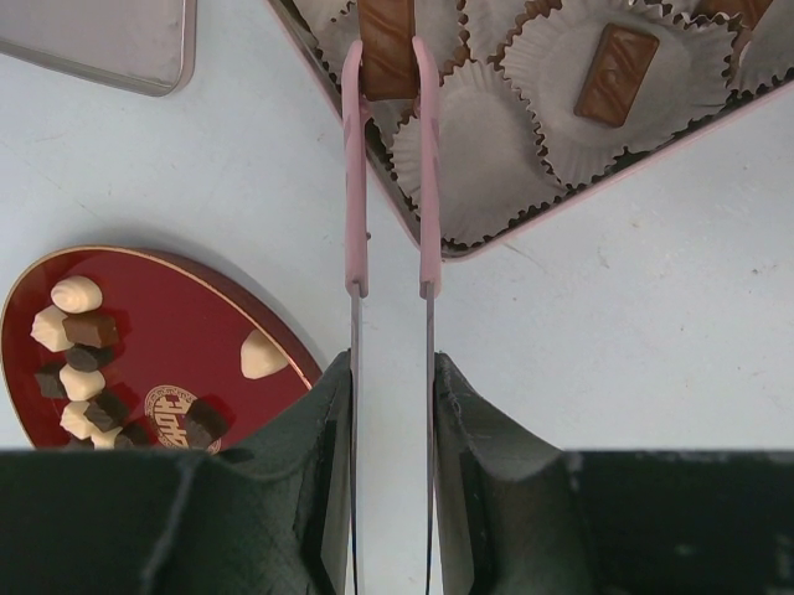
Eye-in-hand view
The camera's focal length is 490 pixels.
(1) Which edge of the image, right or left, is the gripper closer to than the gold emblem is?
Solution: right
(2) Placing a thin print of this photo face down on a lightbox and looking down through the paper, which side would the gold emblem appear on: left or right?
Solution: right
